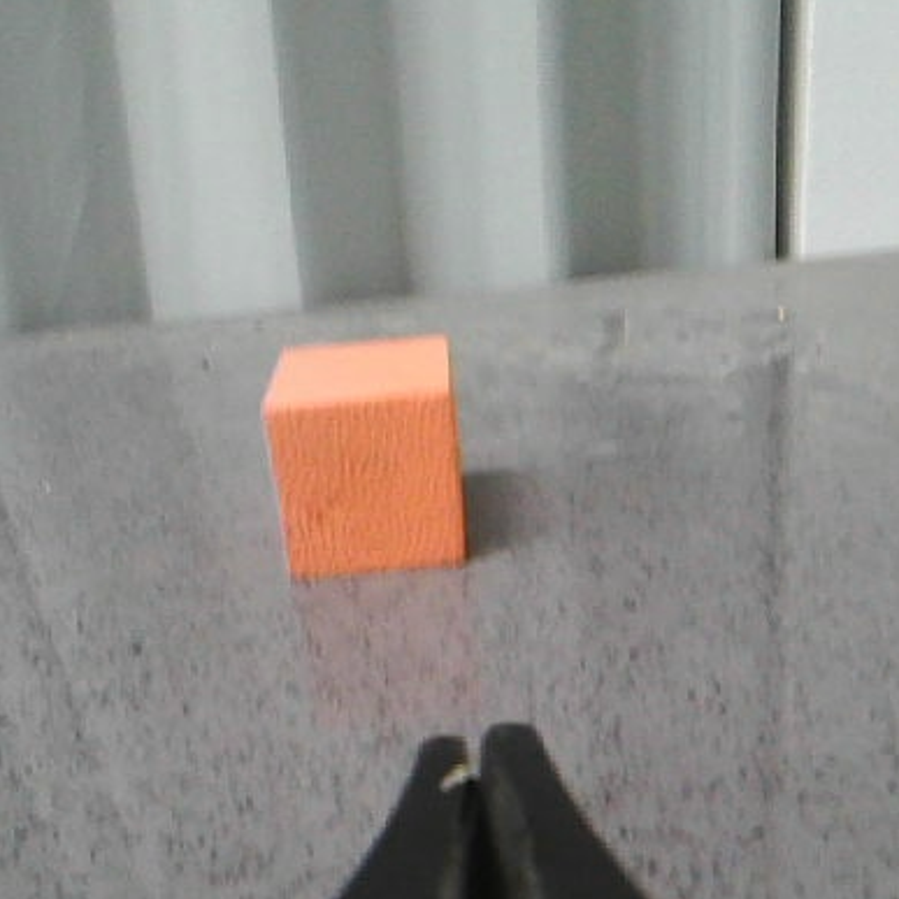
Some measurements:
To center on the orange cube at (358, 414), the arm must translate left.
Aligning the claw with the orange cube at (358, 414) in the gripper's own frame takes 2 in left and 1 in down.
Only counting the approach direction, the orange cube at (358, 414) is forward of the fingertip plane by 10 in.
